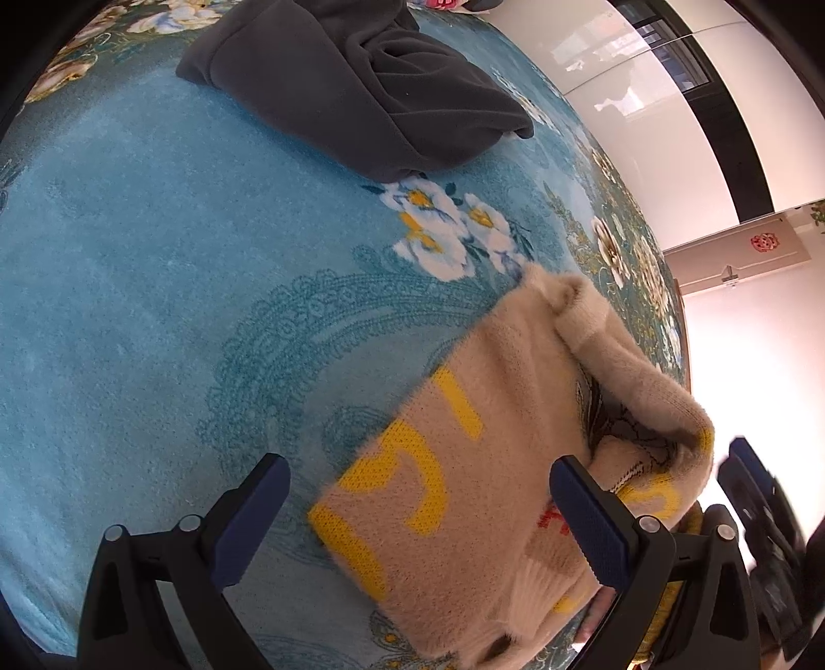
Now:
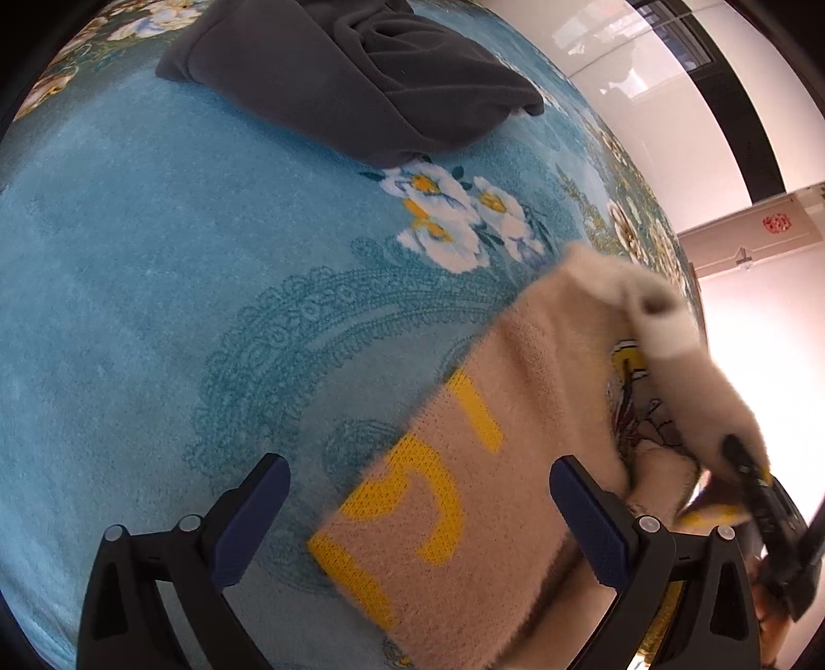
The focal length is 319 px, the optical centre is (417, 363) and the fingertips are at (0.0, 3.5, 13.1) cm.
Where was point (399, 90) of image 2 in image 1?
[402, 112]
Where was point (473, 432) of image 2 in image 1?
[456, 420]
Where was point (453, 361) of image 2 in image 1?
[438, 358]
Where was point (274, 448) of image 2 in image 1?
[280, 426]
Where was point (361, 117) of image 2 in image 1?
[367, 135]
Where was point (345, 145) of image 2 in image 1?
[349, 159]
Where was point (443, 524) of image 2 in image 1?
[429, 499]
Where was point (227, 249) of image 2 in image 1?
[243, 248]
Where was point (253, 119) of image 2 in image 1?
[268, 128]
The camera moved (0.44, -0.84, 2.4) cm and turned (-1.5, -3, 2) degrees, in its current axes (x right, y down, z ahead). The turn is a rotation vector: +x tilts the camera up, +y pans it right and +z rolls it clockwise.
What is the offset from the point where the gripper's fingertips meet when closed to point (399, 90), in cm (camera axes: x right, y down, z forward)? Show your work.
Match in image 1: (402, 112)
Lens distortion: too large to triangulate
Estimated depth ≈ 15.7 cm
Right of the camera ≈ -1.2 cm
Down from the camera ≈ -18.7 cm
From the fingertips = (right, down, depth) - fingertips = (-1.2, -18.7, 15.7) - (0.0, 3.5, 13.1) = (-1.2, -22.2, 2.6) cm
Would the fingertips close on that exact spot? no
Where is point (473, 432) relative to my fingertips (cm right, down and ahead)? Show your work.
Match in image 1: (456, 420)
Lens distortion: small
Corrected for the turn = (456, 420) rotated by (1.5, 3, -2) degrees = (475, 410)
Shift in y = 410 - 432 = -22 px
Pixels from centre = 410 - 363 = 47 px
Depth = (focal length × move down - pixels from centre × move ahead) / shift = (319 × (-0.84) - 47 × 2.4) / (-22) = (-267.96 - 112.8) / (-22) = -380.76 / (-22) = 17.3 cm
Right of the camera = (x - centre x) × depth / focal length = (473 - 417) × 17.3 / 319 = 3.0 cm
Down from the camera = (y - centre y) × depth / focal length = (432 - 363) × 17.3 / 319 = 3.7 cm
From the fingertips = (right, down, depth) - fingertips = (3.0, 3.7, 17.3) - (0.0, 3.5, 13.1) = (3.0, 0.2, 4.2) cm
Would the fingertips close on that exact spot? no
